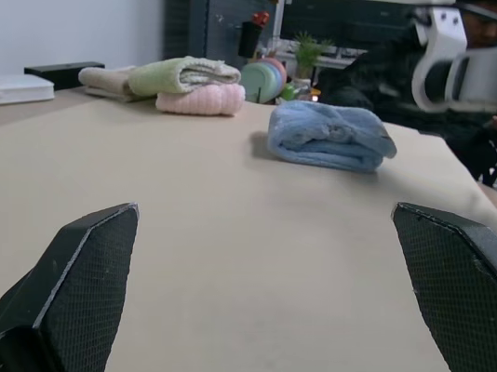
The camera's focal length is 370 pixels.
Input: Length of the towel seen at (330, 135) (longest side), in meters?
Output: 0.151 meters
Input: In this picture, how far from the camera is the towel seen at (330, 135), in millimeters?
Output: 435 millimeters
